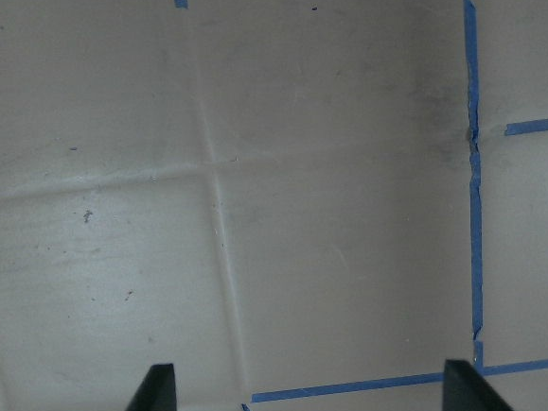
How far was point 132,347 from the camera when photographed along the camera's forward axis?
1.445 feet

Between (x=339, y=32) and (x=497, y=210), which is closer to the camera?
(x=339, y=32)

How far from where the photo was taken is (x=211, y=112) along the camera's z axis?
392 mm

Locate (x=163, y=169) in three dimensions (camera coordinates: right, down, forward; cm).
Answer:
(-10.1, -3.3, 40.3)

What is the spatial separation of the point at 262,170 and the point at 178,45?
129 mm

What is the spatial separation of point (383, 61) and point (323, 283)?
0.211 meters

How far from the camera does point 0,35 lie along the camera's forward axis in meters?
0.378

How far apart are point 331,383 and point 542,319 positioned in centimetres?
22.0

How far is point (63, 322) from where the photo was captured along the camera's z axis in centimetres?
43.5

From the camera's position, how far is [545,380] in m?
0.448

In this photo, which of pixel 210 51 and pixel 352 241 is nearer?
pixel 210 51

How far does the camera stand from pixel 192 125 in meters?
0.394

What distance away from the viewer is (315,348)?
0.441 metres

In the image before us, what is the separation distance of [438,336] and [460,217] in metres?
0.123

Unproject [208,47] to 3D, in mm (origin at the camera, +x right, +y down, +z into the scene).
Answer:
(-56, -136, 381)

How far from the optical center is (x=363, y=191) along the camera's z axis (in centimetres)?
40.7

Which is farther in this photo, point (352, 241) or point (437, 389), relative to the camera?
point (437, 389)

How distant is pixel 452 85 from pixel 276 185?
17.8 centimetres

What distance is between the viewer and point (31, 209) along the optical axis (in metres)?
0.411

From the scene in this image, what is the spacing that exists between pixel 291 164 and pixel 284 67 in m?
0.085

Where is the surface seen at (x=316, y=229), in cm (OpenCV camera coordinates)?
(4.0, 2.2, 41.5)
